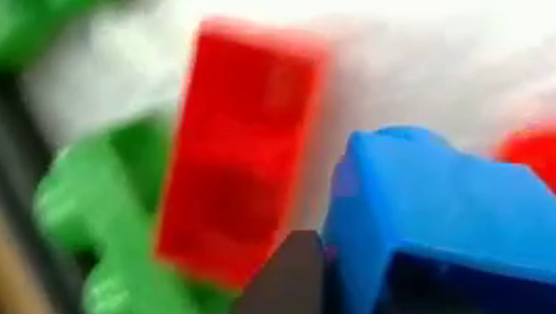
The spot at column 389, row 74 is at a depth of 194 millimeters.
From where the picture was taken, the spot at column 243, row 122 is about 172 millimeters away.
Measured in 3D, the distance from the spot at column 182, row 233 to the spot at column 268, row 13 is 70 millimeters.
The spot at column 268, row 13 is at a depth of 199 millimeters.
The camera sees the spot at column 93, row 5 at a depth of 193 millimeters.
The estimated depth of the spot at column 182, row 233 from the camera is 177 millimeters.
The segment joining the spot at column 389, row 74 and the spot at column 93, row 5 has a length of 88 millimeters.
